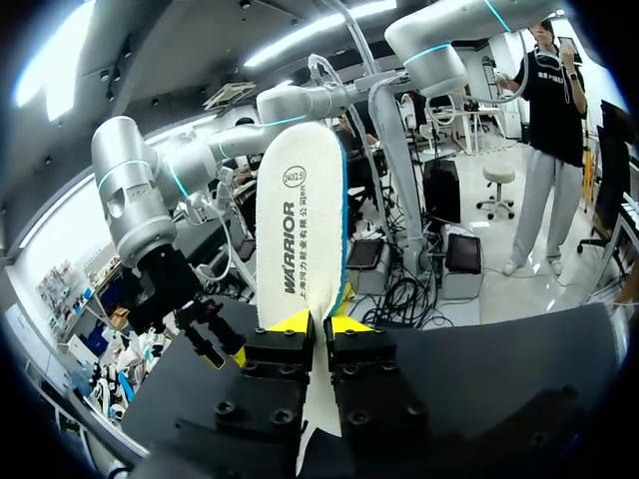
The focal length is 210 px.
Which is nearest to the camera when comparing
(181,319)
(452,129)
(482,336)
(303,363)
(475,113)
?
(303,363)

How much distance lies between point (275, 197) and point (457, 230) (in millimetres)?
1263

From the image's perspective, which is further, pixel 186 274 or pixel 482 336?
pixel 482 336

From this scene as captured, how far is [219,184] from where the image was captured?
164.0 cm

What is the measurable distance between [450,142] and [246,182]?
4.217 meters

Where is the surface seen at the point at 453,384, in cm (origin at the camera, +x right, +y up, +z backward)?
(20.5, -23.3, -21.6)

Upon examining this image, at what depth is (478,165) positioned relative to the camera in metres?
2.437

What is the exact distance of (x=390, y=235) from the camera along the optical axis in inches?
49.54

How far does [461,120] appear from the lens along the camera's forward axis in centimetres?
313.7

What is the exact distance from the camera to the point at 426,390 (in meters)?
0.229

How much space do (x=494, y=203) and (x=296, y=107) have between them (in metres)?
2.057

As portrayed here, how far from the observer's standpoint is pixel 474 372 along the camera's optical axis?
0.212 m

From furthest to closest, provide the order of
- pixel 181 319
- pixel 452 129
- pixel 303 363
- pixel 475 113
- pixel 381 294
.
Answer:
pixel 452 129 > pixel 475 113 > pixel 381 294 > pixel 181 319 > pixel 303 363

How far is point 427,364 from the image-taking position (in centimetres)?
26.7

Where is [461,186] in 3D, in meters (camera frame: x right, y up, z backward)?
(1.733, 0.602, -2.146)

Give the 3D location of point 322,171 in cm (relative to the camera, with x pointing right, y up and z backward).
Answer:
(0.1, 3.5, -11.3)

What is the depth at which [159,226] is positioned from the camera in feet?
0.659

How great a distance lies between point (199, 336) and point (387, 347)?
0.301m

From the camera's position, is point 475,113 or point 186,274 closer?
point 186,274

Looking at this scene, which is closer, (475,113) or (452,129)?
(475,113)

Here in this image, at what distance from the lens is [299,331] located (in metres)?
0.087

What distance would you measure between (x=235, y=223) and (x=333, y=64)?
502.0 centimetres

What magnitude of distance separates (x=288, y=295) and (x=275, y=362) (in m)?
0.053
